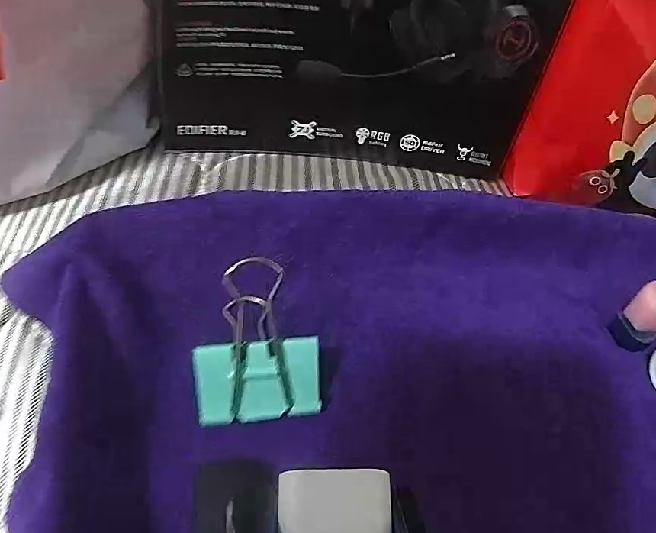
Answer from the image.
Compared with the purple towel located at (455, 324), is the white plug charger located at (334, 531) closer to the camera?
yep

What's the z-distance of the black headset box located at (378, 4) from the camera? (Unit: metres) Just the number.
0.214

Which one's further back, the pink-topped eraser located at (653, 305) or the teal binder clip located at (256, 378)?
pink-topped eraser

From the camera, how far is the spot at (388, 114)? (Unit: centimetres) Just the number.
26.2

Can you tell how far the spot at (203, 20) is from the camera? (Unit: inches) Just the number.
8.4

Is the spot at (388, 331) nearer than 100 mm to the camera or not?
nope

